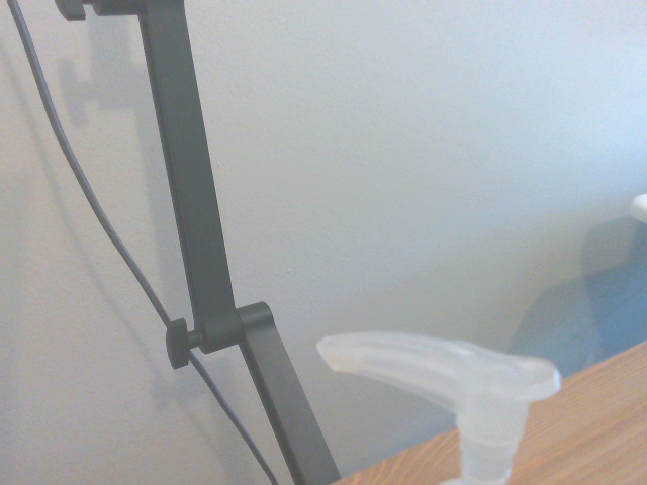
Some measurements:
the depth at point <420, 14>, in centimeters? Reply in plain English.
It's about 64.0 cm away.
what's the gap in depth from point <268, 357> to point <216, 80>
[centimeters] Reply in plain English.
by 12.2 cm
What distance is point <449, 276> from the camera at, in centimeters? Reply in plain English.
About 80.1 cm.
Find the depth of point <404, 26>. [centimeters] Reply in plain English.
Roughly 63.6 cm from the viewpoint.
Please verify whether the lens is less than 27 cm from point <312, 92>. Yes or no?
no
